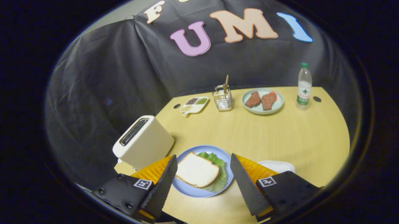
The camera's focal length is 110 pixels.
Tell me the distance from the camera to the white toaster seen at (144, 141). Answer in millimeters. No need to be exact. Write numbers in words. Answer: Three hundred eighteen millimetres
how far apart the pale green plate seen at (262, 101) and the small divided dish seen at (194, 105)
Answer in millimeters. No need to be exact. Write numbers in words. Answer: Three hundred eighty-four millimetres
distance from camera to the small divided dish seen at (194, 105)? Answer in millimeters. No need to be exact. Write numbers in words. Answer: Six hundred forty-three millimetres
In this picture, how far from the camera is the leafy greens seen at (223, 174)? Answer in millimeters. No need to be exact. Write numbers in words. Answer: Two hundred forty-four millimetres
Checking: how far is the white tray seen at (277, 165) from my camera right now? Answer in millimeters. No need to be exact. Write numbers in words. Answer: One hundred eighty-eight millimetres
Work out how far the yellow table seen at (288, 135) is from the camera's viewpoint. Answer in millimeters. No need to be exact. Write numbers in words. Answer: Two hundred sixty-seven millimetres
